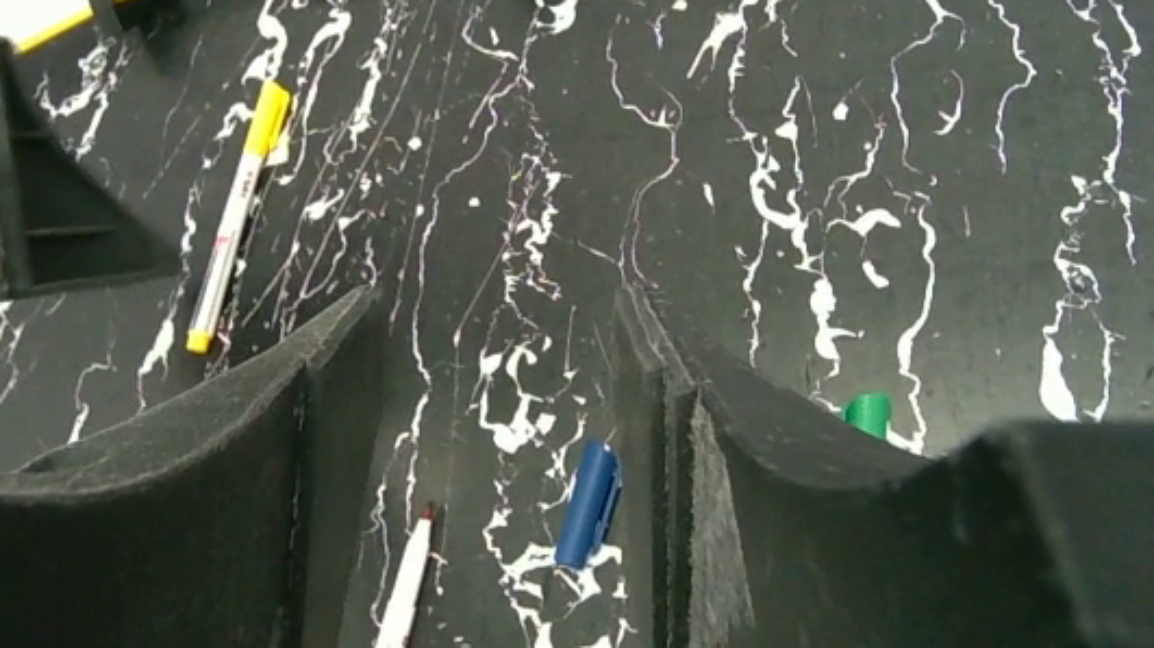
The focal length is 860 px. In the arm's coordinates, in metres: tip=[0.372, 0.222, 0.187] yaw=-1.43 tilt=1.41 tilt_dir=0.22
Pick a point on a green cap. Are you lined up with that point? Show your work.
Green cap: pixel (870, 409)
Going straight down, the gripper lands at: (711, 482)
Error right in the image ≈ 0.055 m
Error up in the image ≈ 0.015 m
Image right, in the arm's axes = (cos(yaw), sin(yaw)) = (cos(-1.43), sin(-1.43)) = (0.140, -0.990)
Image up, in the arm's axes = (-sin(yaw), cos(yaw)) = (0.990, 0.140)
Move = error right × image right + error up × image up = 0.055 × (0.140, -0.990) + 0.015 × (0.990, 0.140) = (0.023, -0.052) m
Goal = tip + move = (0.372, 0.222) + (0.023, -0.052) = (0.395, 0.170) m
Distance to move = √(0.023² + (-0.052)²) = 0.057 m
Lined up (within 0.02 m)? 0.057 ≥ 0.02, so no
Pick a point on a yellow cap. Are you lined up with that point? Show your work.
Yellow cap: pixel (270, 116)
Going straight down, the gripper lands at: (711, 482)
Error right in the image ≈ -0.202 m
Error up in the image ≈ 0.194 m
Image right, in the arm's axes = (cos(yaw), sin(yaw)) = (cos(-1.43), sin(-1.43)) = (0.140, -0.990)
Image up, in the arm's axes = (-sin(yaw), cos(yaw)) = (0.990, 0.140)
Move = error right × image right + error up × image up = -0.202 × (0.140, -0.990) + 0.194 × (0.990, 0.140) = (0.164, 0.227) m
Goal = tip + move = (0.372, 0.222) + (0.164, 0.227) = (0.536, 0.449) m
Distance to move = √(0.164² + 0.227²) = 0.280 m
Lined up (within 0.02 m)? 0.280 ≥ 0.02, so no
